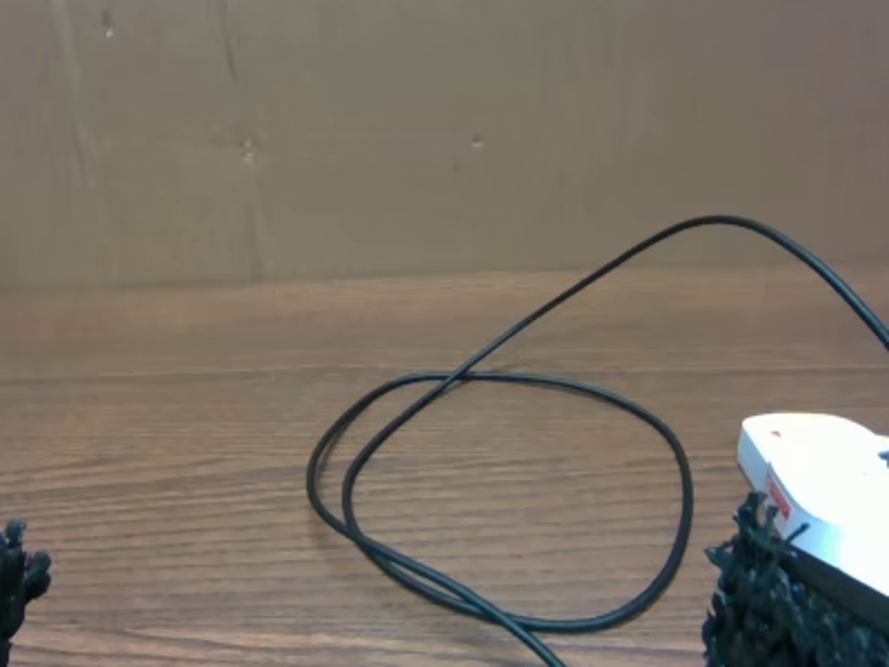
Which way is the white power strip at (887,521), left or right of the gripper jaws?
Right, as far as I can tell.

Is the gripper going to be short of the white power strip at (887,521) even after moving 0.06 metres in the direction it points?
Yep.

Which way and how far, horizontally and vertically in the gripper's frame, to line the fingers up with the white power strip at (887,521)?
Go 0.192 metres right and 0.116 metres down.

